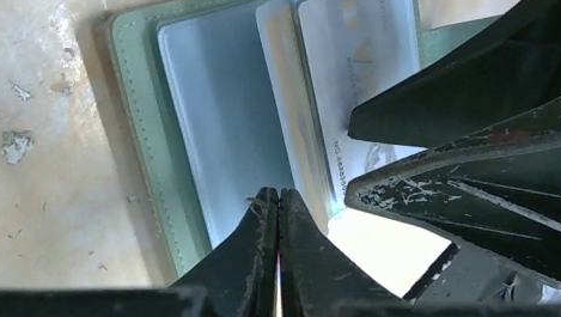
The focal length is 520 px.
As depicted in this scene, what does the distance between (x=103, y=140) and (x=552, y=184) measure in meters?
0.14

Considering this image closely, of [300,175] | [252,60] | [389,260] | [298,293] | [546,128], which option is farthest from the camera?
[389,260]

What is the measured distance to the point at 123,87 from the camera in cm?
15.7

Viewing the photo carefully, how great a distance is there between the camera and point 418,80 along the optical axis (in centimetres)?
18.9

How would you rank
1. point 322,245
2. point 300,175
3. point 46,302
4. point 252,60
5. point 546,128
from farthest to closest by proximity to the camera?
point 300,175, point 252,60, point 546,128, point 322,245, point 46,302

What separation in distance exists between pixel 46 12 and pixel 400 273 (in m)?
0.21

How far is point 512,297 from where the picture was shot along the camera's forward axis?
0.36 metres

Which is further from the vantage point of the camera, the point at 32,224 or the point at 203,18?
the point at 203,18

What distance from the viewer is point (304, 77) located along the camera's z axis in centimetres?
19.9

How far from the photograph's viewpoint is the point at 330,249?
3.89 inches

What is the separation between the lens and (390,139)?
0.681 ft

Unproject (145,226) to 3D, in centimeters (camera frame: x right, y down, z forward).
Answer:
(-4.4, 2.2, 16.9)

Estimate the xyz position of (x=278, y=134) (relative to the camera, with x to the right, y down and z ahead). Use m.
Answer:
(-0.001, -0.009, 0.199)

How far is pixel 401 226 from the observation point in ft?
0.89

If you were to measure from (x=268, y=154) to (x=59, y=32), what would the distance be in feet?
0.28

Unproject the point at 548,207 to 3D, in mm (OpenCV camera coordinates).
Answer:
(82, 15, 159)

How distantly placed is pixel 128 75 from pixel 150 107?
0.01m

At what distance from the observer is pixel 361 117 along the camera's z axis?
203 mm

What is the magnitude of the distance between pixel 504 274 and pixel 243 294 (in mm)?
325

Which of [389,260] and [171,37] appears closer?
[171,37]

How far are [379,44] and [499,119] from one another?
0.06 meters

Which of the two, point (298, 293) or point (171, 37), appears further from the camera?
point (171, 37)

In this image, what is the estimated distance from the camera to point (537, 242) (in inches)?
6.82
